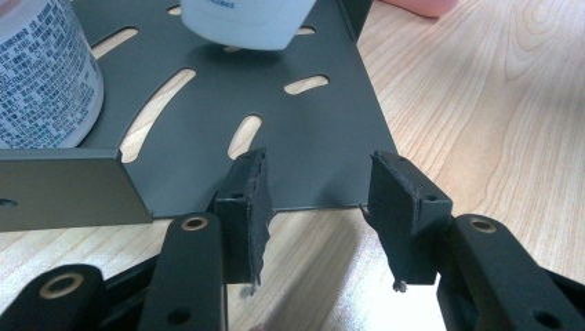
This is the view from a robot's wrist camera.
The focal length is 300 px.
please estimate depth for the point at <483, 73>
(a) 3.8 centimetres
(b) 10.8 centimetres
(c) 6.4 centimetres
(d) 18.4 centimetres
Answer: (d)
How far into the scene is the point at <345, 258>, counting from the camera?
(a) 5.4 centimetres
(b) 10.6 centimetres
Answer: (b)
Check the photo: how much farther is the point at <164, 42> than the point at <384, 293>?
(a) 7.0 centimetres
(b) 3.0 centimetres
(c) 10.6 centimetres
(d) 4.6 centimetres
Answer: (d)
